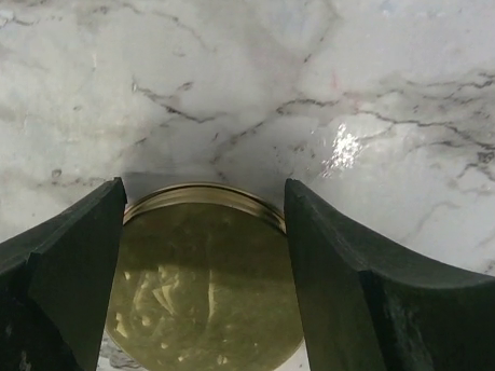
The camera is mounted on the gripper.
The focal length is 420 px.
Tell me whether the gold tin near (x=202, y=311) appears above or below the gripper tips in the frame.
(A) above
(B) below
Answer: B
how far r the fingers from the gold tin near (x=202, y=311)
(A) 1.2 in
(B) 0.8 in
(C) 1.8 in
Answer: C
